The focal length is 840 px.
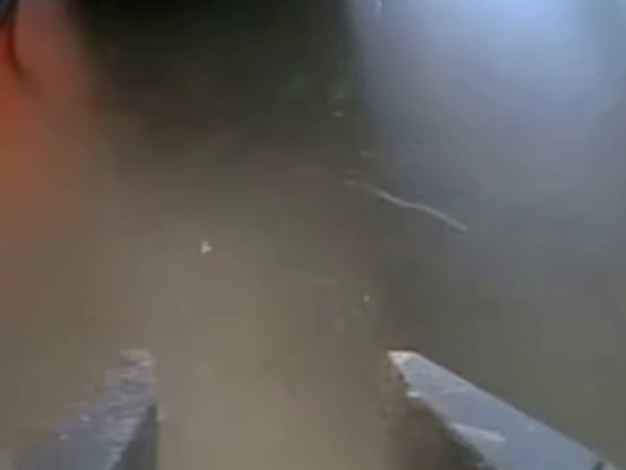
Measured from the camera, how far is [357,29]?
34.2 centimetres

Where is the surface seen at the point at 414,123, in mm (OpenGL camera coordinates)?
(33, 39, -302)

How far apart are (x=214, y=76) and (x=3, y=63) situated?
0.111 metres

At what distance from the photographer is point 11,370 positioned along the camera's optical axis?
0.260 metres

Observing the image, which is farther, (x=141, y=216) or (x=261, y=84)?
(x=261, y=84)

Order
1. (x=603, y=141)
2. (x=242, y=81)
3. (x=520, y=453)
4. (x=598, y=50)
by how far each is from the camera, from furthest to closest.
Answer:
(x=242, y=81)
(x=598, y=50)
(x=603, y=141)
(x=520, y=453)

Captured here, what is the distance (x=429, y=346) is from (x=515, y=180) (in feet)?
0.217

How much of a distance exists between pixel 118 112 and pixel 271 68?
6.4cm

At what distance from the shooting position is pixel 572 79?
0.303m

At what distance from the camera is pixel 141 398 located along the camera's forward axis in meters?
0.091

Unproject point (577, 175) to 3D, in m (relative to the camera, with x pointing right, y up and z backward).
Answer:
(0.079, 0.018, -0.275)

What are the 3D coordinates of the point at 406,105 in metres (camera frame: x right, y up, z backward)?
(0.031, 0.046, -0.309)

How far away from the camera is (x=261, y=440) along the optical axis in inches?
9.12

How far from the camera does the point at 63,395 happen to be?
0.824 ft

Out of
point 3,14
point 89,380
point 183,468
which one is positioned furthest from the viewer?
point 3,14

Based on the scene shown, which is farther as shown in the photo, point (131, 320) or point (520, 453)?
point (131, 320)

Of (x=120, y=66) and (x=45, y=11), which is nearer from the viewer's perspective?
(x=120, y=66)

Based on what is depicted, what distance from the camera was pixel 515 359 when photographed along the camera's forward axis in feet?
0.776

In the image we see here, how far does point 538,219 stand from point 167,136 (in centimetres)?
13.9

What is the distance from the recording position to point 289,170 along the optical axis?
0.978ft

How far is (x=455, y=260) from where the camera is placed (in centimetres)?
26.1

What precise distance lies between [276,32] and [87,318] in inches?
5.88

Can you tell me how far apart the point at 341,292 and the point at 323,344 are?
0.75 inches
